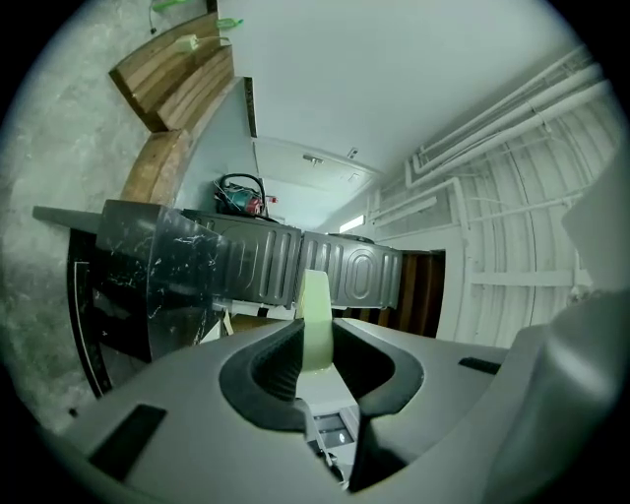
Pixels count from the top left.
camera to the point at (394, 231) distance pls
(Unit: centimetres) 247.9 centimetres.
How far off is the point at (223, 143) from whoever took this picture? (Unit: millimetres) 1189 millimetres.
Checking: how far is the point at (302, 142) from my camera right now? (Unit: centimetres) 197.4 centimetres.
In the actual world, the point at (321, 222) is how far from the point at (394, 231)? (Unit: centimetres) 329.7 centimetres.
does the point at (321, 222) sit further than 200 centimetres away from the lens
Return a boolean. True
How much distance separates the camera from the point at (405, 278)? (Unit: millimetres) 1771 millimetres.
